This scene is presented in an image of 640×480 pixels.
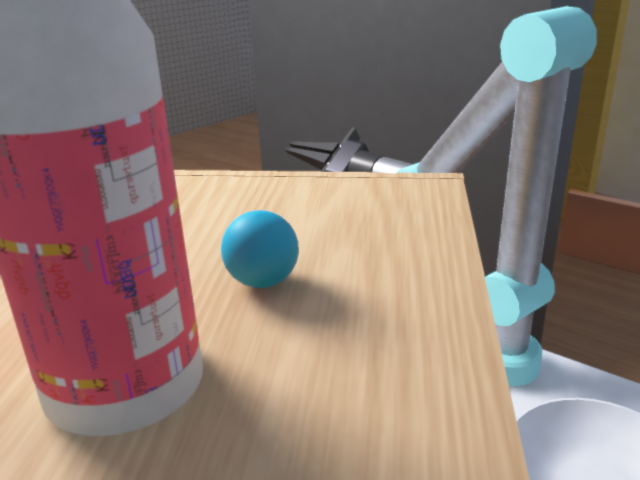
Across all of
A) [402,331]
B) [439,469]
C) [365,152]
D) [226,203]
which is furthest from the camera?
[365,152]

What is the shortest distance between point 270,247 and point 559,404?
1.550 ft

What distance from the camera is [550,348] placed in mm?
1800

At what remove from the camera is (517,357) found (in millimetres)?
725

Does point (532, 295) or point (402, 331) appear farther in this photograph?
point (532, 295)

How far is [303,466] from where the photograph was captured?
0.731ft

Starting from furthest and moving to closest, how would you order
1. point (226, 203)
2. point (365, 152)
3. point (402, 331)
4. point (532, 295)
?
point (365, 152), point (532, 295), point (226, 203), point (402, 331)

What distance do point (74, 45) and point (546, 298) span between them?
2.057 feet

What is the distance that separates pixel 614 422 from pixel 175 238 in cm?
57.4

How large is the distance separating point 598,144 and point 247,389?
2.373 m

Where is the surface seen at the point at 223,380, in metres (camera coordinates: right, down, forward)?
(-0.040, 0.059, 0.265)

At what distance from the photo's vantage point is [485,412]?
0.799 ft

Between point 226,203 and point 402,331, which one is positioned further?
point 226,203

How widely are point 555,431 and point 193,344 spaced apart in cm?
51.3

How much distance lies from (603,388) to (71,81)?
2.317ft

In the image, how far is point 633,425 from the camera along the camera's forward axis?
63.6cm

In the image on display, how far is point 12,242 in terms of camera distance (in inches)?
8.04

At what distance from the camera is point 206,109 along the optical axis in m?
3.759

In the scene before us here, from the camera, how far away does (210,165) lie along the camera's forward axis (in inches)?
125.95

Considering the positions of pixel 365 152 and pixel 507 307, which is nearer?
pixel 507 307

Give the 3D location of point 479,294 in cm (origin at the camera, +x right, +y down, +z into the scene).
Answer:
(8.0, 2.7, 31.7)

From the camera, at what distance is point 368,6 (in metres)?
1.395

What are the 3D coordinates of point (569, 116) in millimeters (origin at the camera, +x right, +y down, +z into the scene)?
(570, -282, 1450)
